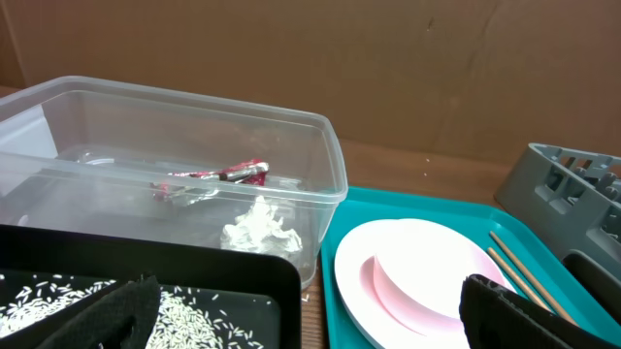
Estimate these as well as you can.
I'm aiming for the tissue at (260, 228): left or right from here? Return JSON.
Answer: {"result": "left"}
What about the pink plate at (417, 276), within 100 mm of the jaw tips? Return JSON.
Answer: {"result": false}
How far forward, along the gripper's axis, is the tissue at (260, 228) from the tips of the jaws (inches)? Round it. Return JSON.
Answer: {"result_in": 6}
